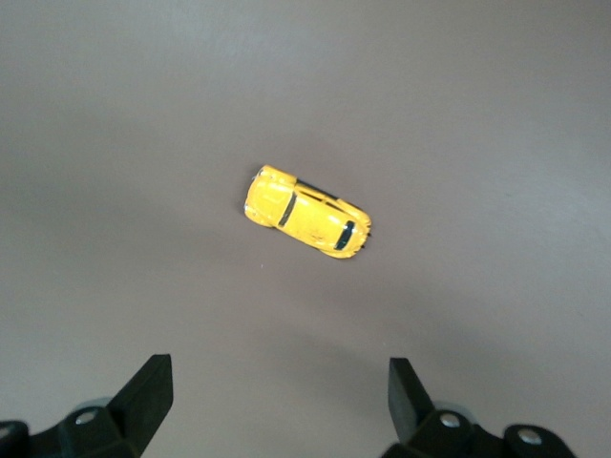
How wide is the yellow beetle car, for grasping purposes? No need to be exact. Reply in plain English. 0.05 m wide.
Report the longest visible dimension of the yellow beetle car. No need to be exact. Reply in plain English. Around 0.10 m long.
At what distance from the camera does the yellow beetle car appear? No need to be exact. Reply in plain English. Estimated at 0.29 m.
